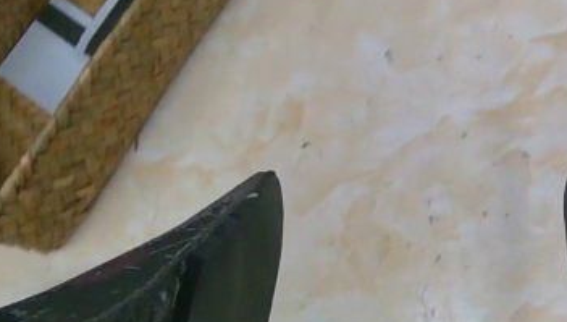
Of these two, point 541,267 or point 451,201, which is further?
point 451,201

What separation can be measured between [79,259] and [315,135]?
13.7 cm

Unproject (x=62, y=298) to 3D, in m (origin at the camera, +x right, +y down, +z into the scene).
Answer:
(-0.025, 0.016, 0.091)

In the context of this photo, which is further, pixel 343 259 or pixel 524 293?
pixel 343 259

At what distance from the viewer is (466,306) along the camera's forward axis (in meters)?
0.310

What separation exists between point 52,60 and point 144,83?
0.079 meters

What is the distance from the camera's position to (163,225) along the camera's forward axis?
0.376 m

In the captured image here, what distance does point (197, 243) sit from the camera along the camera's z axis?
107mm

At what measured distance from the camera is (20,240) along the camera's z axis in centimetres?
36.3

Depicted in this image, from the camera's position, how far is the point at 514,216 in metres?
0.307

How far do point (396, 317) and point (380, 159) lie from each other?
0.073 meters

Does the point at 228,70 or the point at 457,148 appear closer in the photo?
the point at 457,148

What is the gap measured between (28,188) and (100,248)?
57 mm

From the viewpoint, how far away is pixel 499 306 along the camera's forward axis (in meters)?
0.304

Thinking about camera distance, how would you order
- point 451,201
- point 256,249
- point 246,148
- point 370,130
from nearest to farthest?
point 256,249
point 451,201
point 370,130
point 246,148

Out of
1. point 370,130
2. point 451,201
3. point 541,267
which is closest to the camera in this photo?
point 541,267

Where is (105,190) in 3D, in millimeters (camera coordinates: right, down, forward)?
(-88, 14, 391)

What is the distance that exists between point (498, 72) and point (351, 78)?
0.241ft

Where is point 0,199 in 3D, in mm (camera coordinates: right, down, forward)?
(-118, 15, 338)

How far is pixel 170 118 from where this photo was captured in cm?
38.4

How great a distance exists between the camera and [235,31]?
14.88 inches

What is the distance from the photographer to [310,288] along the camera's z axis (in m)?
0.340

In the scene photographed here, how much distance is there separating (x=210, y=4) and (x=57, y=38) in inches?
3.95
